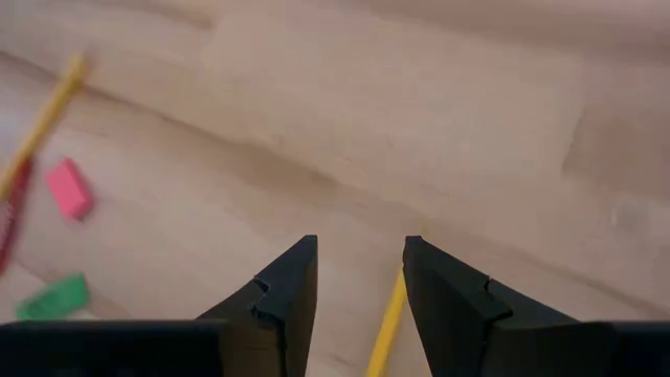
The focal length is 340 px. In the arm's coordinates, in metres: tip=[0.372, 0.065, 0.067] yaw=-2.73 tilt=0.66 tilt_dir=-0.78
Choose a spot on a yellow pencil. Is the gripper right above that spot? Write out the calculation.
Yellow pencil: pixel (389, 327)
Spot straight below the gripper: (391, 259)
Offset right in the image ≈ -0.002 m
Offset up in the image ≈ -0.034 m
Image right, in the arm's axes = (cos(yaw), sin(yaw)) = (cos(-2.73), sin(-2.73)) = (-0.916, -0.400)
Image up, in the arm's axes = (-sin(yaw), cos(yaw)) = (0.400, -0.916)
Move = offset right × image right + offset up × image up = -0.002 × (-0.916, -0.400) + (-0.034) × (0.400, -0.916) = (-0.012, 0.032) m
Goal = tip + move = (0.372, 0.065) + (-0.012, 0.032) = (0.360, 0.097) m
Distance to move = √((-0.012)² + 0.032²) = 0.034 m
Lined up (within 0.02 m)? 0.034 ≥ 0.02, so no
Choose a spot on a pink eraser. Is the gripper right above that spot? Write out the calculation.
Pink eraser: pixel (69, 189)
Spot straight below the gripper: (391, 259)
Offset right in the image ≈ -0.221 m
Offset up in the image ≈ 0.049 m
Image right, in the arm's axes = (cos(yaw), sin(yaw)) = (cos(-2.73), sin(-2.73)) = (-0.916, -0.400)
Image up, in the arm's axes = (-sin(yaw), cos(yaw)) = (0.400, -0.916)
Move = offset right × image right + offset up × image up = -0.221 × (-0.916, -0.400) + 0.049 × (0.400, -0.916) = (0.222, 0.044) m
Goal = tip + move = (0.372, 0.065) + (0.222, 0.044) = (0.594, 0.109) m
Distance to move = √(0.222² + 0.044²) = 0.226 m
Lined up (within 0.02 m)? 0.226 ≥ 0.02, so no
